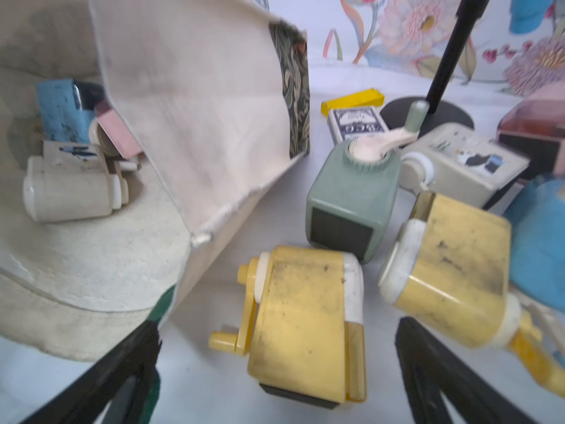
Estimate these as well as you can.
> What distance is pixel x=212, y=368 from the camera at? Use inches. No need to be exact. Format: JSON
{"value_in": 7}
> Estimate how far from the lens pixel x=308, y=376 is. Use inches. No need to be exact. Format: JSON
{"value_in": 5}
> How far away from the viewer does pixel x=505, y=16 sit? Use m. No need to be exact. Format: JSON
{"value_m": 0.34}
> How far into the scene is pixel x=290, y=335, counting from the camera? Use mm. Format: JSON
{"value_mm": 132}
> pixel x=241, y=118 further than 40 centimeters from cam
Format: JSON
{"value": false}
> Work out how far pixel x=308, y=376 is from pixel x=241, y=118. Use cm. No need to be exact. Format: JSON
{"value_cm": 16}
